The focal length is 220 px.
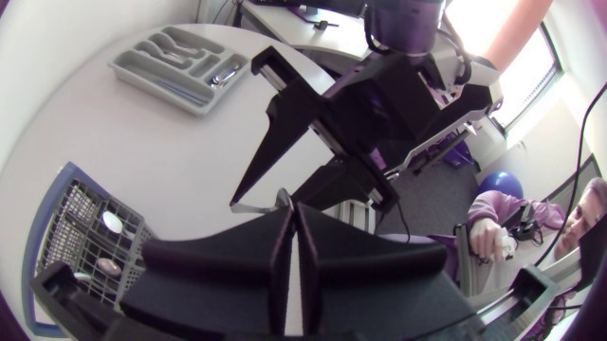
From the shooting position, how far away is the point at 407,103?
0.096 m

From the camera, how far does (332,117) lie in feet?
0.461

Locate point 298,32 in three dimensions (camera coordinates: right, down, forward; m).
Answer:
(0.019, -0.615, 0.961)

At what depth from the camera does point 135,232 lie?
0.645ft

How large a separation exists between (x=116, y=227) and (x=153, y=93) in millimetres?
373

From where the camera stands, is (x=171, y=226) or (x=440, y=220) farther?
(x=440, y=220)

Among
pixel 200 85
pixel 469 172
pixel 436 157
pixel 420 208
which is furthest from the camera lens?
pixel 469 172

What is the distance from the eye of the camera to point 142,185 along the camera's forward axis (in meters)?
0.331

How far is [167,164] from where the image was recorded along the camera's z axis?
1.227ft

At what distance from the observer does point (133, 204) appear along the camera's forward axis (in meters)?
0.304

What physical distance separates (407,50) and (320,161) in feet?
1.330

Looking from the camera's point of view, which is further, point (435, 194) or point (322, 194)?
point (435, 194)

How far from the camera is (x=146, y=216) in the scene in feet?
1.000

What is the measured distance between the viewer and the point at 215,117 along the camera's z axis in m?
0.481

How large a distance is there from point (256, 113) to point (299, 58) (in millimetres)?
390

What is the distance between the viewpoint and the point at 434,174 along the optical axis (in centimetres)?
194.4

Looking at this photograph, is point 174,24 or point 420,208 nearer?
point 174,24

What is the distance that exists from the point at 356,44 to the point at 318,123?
1277 millimetres

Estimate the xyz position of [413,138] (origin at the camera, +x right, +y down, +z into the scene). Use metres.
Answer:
(0.062, -0.008, 0.101)

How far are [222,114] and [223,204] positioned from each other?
227 millimetres

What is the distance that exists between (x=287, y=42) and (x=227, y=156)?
25.96 inches

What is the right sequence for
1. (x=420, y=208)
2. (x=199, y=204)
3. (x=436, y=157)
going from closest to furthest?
(x=199, y=204) < (x=420, y=208) < (x=436, y=157)

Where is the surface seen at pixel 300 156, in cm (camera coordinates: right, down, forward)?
(1.3, 0.5, 50.9)
